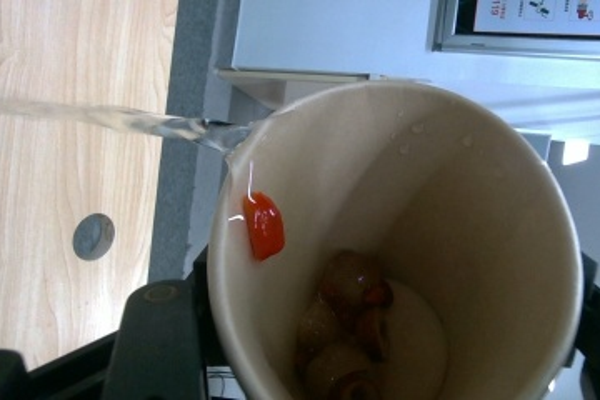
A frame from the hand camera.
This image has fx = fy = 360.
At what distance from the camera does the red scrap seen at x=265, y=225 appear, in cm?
8.6 cm
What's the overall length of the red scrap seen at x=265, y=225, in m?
0.016 m
